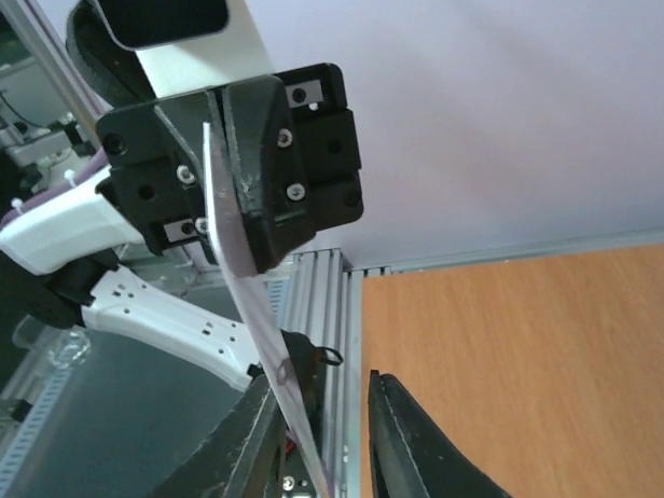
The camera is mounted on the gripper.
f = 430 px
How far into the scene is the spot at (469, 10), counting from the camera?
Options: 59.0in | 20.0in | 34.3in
20.0in
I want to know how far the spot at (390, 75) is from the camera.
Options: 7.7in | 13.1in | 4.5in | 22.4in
22.4in
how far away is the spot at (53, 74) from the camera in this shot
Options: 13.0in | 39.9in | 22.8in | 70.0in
22.8in
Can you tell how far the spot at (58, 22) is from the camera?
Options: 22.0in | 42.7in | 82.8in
22.0in
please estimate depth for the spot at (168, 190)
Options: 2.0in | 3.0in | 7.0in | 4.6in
7.0in
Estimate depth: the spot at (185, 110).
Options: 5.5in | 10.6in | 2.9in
5.5in
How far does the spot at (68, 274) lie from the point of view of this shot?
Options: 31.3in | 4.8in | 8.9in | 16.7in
16.7in
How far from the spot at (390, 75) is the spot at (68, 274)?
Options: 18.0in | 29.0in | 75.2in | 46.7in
18.0in
